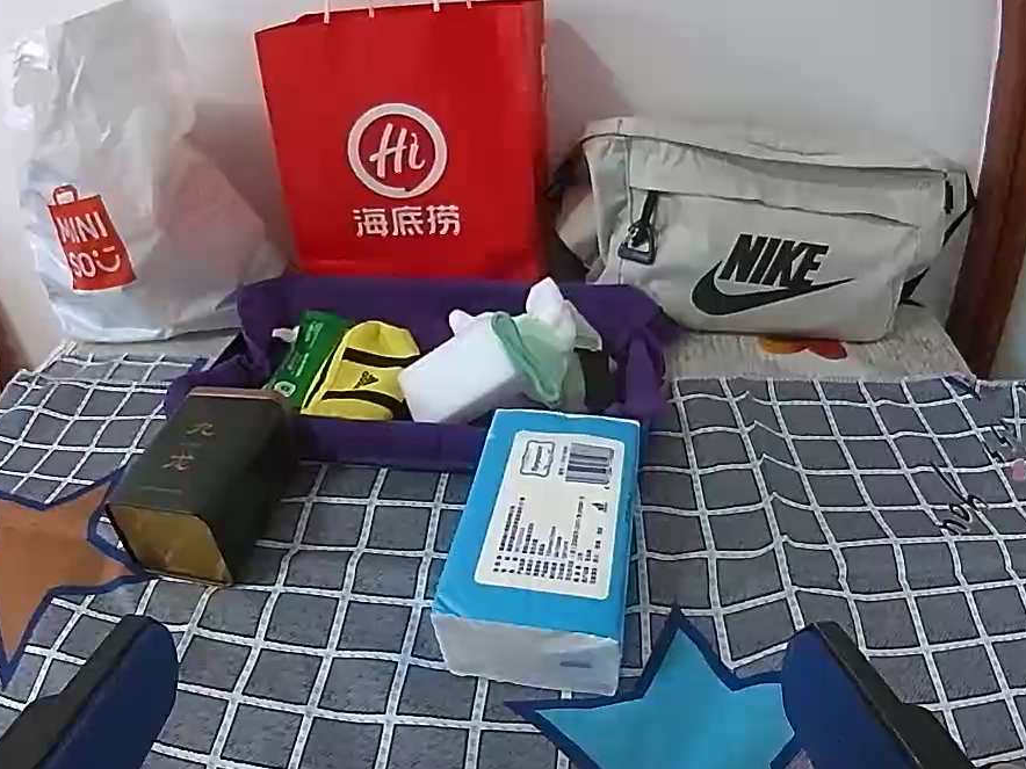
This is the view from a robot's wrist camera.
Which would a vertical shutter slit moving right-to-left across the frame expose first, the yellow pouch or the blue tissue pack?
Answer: The blue tissue pack
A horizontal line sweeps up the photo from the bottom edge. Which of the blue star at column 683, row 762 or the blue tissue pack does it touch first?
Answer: The blue star
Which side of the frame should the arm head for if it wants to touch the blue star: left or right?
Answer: Right
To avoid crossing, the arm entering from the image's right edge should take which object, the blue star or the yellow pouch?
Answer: The blue star
